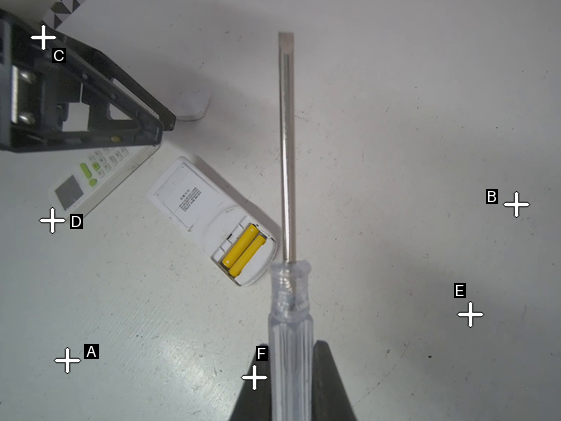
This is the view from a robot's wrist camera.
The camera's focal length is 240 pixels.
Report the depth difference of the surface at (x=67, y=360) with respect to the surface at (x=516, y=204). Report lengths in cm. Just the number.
3.3
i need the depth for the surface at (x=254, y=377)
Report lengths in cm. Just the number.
7.0
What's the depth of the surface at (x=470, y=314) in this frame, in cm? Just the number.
17.3
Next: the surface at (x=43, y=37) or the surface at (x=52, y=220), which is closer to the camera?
surface at (x=43, y=37)
